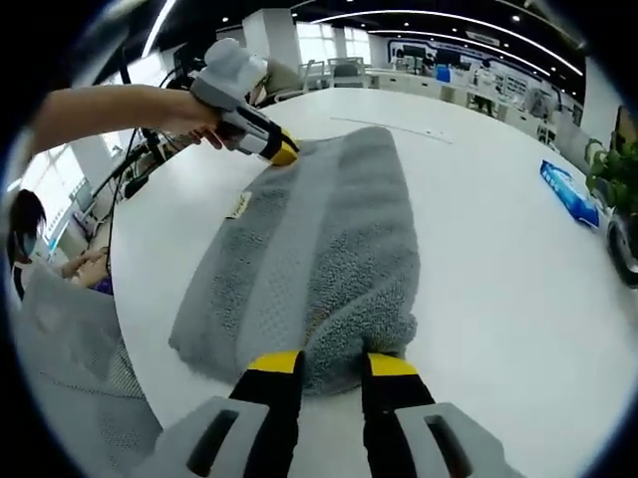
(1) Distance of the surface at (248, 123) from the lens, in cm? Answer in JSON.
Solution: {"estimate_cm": 19.9}
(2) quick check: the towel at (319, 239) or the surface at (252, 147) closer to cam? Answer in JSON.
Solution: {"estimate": "towel at (319, 239)"}
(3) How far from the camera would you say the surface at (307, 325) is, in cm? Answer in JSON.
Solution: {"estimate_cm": 11.8}
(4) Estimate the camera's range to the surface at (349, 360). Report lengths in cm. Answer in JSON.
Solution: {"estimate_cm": 10.0}
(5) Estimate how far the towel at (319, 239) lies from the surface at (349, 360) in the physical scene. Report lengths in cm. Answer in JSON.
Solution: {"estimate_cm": 8.9}
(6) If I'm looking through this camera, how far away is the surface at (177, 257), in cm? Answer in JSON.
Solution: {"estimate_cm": 19.9}
